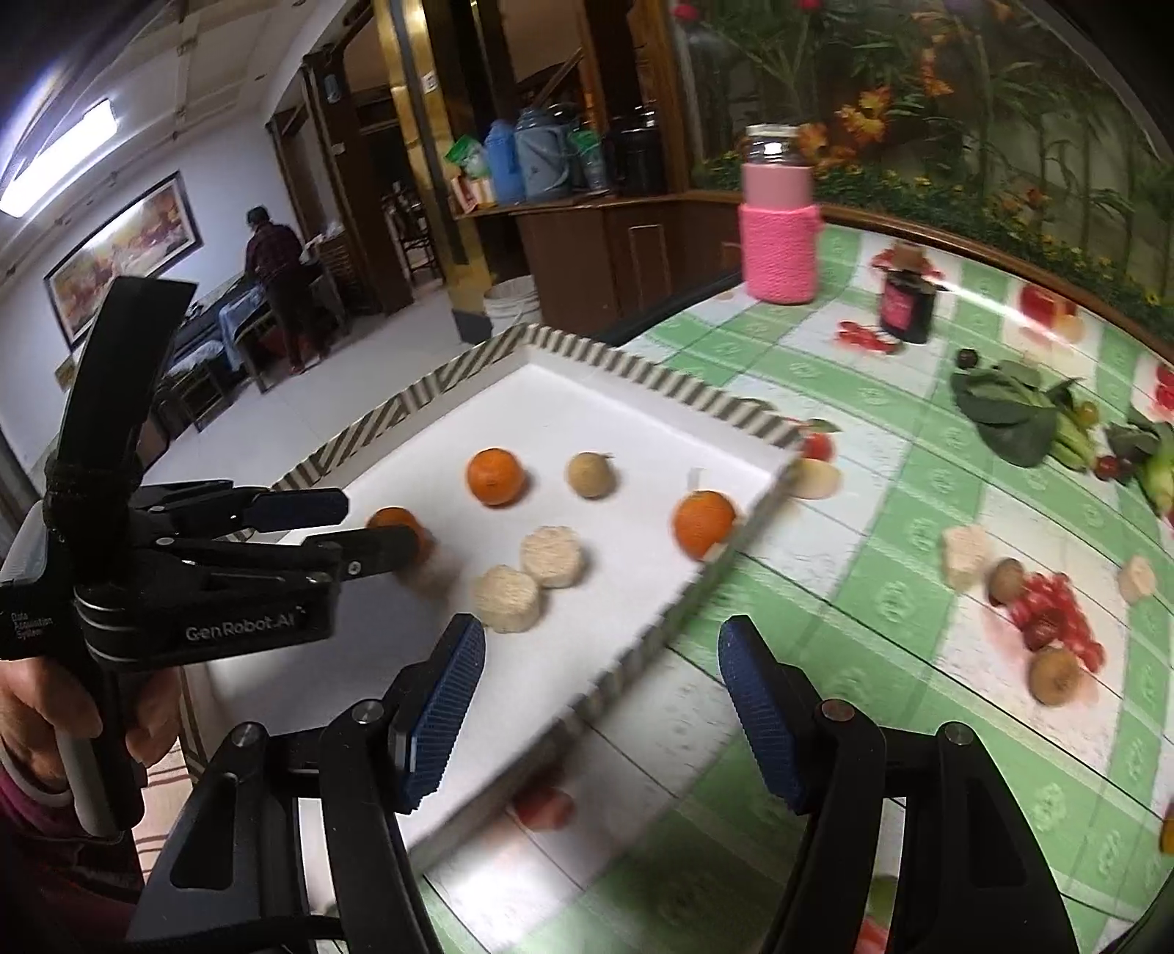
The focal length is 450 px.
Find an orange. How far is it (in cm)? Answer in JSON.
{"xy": [703, 518], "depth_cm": 18.9}
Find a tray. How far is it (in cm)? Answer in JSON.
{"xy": [548, 395], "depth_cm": 30.9}
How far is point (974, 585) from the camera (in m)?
0.166
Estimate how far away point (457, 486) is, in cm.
25.9
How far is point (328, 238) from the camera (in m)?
2.927
